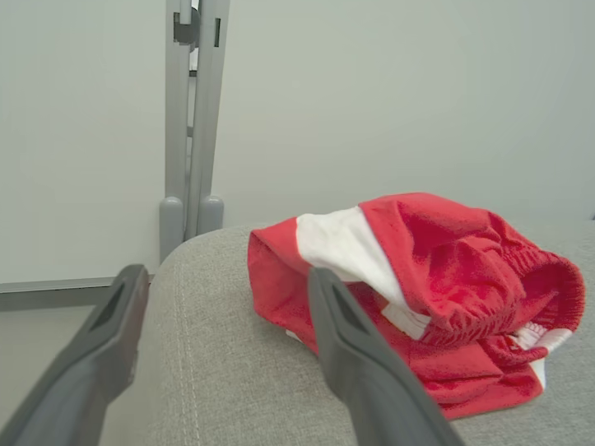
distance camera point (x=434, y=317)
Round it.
Roughly 20 centimetres
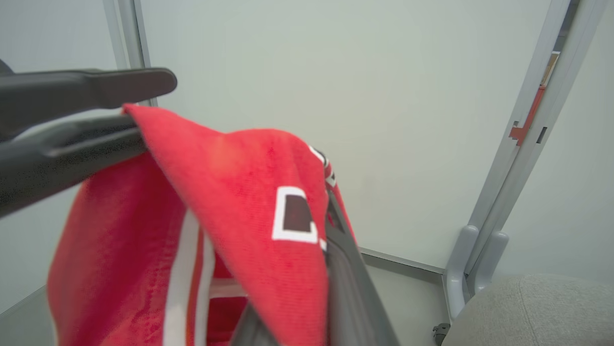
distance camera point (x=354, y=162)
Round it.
Roughly 65 centimetres
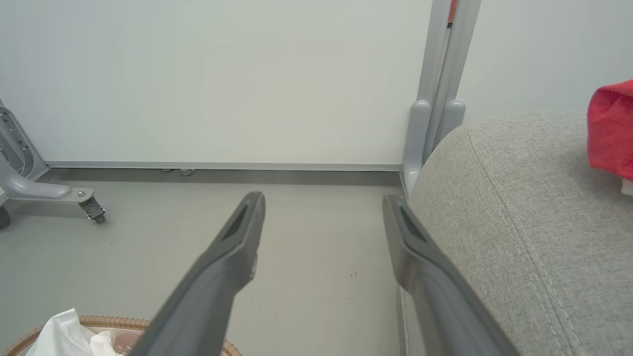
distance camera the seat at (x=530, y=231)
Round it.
Roughly 20 centimetres
